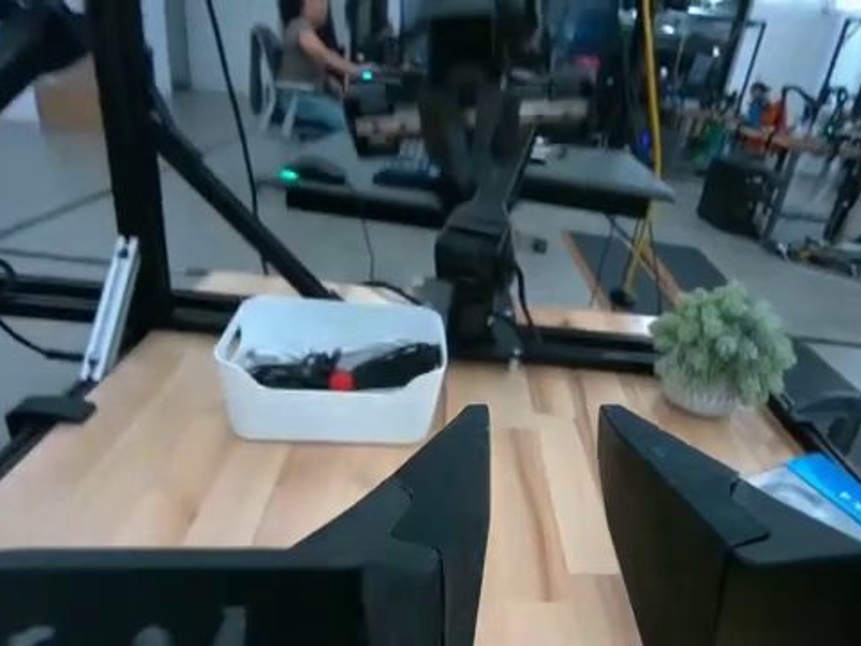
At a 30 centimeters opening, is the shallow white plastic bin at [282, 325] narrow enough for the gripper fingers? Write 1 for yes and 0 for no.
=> 1
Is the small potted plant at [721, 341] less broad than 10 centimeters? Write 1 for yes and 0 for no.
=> 0
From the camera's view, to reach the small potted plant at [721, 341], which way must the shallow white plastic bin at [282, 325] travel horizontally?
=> right
